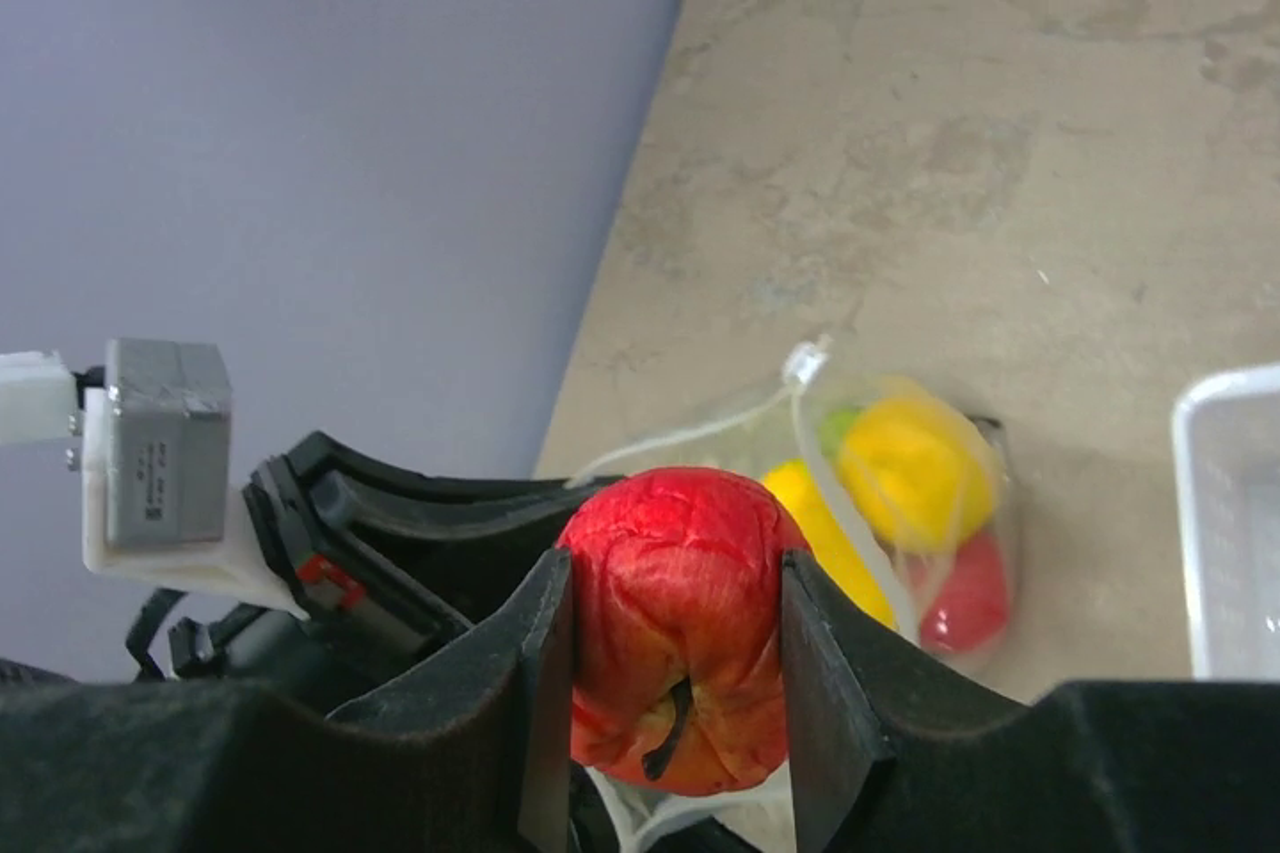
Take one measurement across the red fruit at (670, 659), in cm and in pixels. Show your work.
Real size ≈ 6.0 cm
Edge pixels: (659, 787), (689, 468)
Apparent size = √((689 − 659)² + (787 − 468)²) = 320 px
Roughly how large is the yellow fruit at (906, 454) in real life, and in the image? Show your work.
Real size ≈ 7.4 cm
Edge pixels: (869, 405), (969, 537)
Apparent size = √((969 − 869)² + (537 − 405)²) = 166 px
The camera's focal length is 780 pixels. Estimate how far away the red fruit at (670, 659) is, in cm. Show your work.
Distance = focal length × real size ÷ apparent size = 780 × 6.0 ÷ 320 = 14.6 cm
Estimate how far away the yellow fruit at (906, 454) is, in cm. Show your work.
Distance = focal length × real size ÷ apparent size = 780 × 7.4 ÷ 166 = 34.8 cm
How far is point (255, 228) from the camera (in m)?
0.558
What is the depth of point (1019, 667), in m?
0.400
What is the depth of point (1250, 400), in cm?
29.0
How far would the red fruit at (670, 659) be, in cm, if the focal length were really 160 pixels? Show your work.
Distance = focal length × real size ÷ apparent size = 160 × 6.0 ÷ 320 = 3.0 cm
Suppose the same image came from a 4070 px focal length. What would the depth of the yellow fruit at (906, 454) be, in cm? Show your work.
Distance = focal length × real size ÷ apparent size = 4070 × 7.4 ÷ 166 = 181.4 cm
